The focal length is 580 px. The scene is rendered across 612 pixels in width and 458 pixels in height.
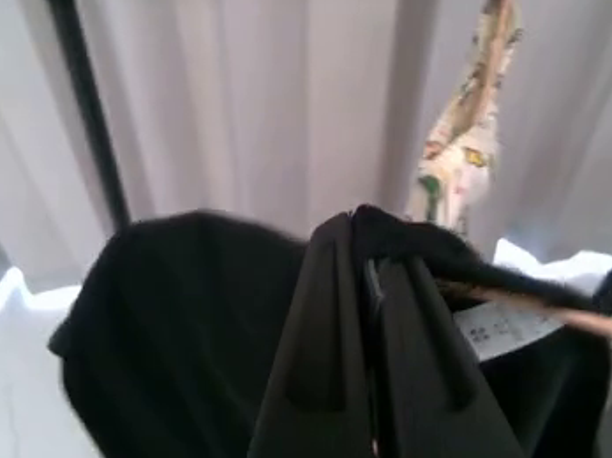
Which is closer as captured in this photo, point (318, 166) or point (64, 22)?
point (64, 22)

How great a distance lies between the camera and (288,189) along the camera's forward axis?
4.554ft

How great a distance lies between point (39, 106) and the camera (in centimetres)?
111.1

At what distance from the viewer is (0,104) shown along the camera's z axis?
3.618ft

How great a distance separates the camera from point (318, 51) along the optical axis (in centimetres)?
112.1

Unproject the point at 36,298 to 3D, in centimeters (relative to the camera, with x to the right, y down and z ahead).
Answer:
(-70.1, 18.2, 149.0)

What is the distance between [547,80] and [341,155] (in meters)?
0.459

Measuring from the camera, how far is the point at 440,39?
1110mm

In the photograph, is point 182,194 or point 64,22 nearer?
point 64,22

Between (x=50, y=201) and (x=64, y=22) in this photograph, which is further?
(x=50, y=201)

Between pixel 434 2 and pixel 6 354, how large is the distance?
4.109 ft

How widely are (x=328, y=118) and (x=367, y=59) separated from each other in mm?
160

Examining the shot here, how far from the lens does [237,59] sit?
1.107 meters

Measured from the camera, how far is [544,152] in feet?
4.417

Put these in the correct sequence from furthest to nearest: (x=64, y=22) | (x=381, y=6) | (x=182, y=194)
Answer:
(x=182, y=194)
(x=381, y=6)
(x=64, y=22)

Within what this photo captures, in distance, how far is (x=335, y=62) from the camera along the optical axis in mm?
1139

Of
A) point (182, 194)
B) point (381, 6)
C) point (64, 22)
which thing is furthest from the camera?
point (182, 194)

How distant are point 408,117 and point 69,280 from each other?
0.955m

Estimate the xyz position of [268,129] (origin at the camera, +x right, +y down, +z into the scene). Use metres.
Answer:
(-0.078, -0.213, 1.242)

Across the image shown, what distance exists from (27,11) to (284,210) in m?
0.703

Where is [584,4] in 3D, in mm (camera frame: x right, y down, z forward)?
(518, -418, 1076)

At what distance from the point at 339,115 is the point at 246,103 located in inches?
7.92

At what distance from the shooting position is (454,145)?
0.584 metres
